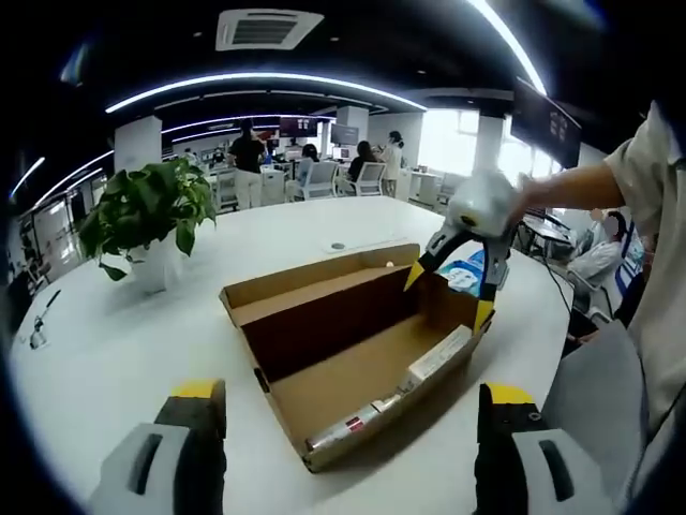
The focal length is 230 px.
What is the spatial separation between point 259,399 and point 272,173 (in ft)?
9.689

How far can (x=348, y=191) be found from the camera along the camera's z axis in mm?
2968

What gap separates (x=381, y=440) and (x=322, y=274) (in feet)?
1.029

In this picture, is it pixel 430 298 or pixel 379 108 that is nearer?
pixel 430 298

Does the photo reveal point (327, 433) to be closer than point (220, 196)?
Yes

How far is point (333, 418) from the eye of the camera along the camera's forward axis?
8.57 inches

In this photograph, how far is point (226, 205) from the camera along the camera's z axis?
2526 mm

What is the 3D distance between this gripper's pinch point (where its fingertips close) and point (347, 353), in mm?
189

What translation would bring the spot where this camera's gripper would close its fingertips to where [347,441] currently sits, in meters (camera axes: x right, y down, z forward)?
(-0.002, 0.082, 0.026)

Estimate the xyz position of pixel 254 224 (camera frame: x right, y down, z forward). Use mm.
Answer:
(-359, -196, 752)

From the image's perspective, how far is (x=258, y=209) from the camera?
0.931 metres

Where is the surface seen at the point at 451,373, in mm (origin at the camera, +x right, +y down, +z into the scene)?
(140, 135, 281)

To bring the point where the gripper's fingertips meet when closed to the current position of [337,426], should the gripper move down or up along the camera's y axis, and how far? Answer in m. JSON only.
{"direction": "down", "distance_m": 0.095}

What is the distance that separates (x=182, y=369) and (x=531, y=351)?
0.583 m

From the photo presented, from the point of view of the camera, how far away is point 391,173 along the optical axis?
11.160 ft

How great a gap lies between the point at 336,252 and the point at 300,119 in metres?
3.044

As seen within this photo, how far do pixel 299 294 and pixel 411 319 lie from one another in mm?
196

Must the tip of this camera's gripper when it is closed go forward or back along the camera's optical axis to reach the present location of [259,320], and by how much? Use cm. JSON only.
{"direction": "forward", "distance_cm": 10.4}

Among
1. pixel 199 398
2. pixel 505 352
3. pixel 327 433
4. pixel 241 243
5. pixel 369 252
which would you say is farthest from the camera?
pixel 241 243

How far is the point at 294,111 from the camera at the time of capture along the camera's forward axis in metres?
4.814

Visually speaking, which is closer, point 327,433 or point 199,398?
point 199,398

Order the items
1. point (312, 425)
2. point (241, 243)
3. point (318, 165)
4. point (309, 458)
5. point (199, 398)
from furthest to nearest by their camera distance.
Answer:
point (318, 165)
point (241, 243)
point (312, 425)
point (309, 458)
point (199, 398)

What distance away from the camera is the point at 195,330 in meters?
0.307

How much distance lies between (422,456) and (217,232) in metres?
0.832

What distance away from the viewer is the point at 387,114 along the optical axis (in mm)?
4933

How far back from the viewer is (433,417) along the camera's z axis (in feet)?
0.732

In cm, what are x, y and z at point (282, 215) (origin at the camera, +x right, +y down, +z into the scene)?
(-28.6, -25.7, 85.8)
